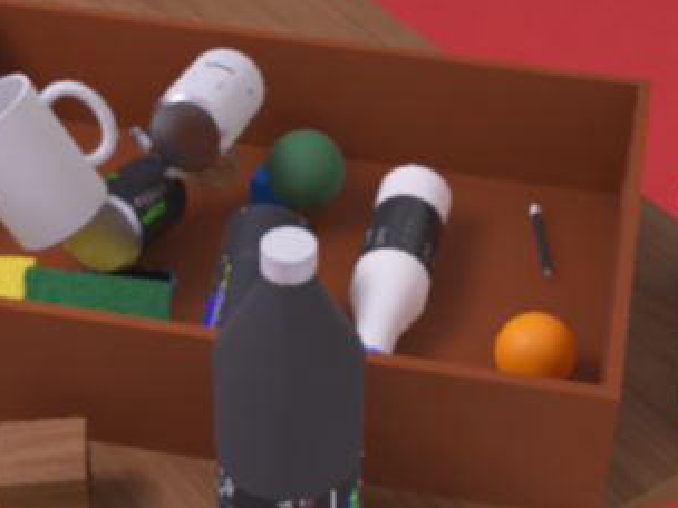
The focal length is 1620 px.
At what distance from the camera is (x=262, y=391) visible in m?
0.894

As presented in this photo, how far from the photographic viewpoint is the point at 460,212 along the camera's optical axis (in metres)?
1.413

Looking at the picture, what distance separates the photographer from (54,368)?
115.3 cm

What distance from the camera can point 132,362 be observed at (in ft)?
3.719

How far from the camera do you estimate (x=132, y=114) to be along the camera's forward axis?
1492 mm

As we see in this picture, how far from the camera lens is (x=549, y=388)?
3.513 ft

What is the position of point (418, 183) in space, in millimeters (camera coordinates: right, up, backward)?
(66, 58, -1344)

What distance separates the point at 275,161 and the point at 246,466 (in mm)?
461

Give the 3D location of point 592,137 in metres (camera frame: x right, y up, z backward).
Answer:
(0.220, 0.102, -1.405)

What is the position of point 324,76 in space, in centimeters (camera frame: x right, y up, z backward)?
(-1.3, 15.5, -142.4)

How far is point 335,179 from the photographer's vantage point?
1352 millimetres

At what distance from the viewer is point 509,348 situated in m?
1.206

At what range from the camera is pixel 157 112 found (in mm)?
1284
